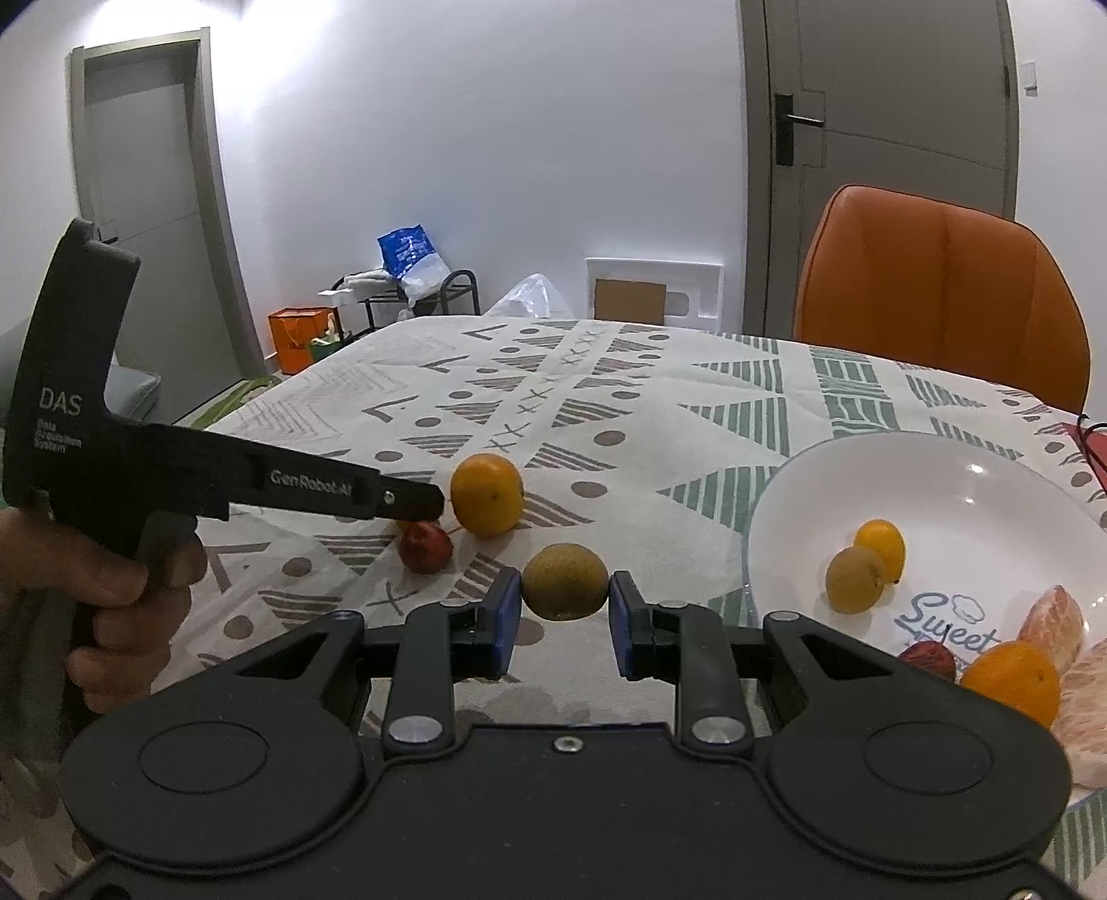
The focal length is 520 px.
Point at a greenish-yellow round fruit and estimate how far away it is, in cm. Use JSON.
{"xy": [566, 576], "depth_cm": 13.1}
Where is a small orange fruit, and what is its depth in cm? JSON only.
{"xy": [486, 485], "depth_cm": 23.6}
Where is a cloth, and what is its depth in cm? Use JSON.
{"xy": [643, 439], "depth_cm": 30.5}
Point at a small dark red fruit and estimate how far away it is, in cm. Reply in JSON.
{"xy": [928, 654], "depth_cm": 14.0}
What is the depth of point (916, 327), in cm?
57.1
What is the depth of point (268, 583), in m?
0.226
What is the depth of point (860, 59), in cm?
98.8
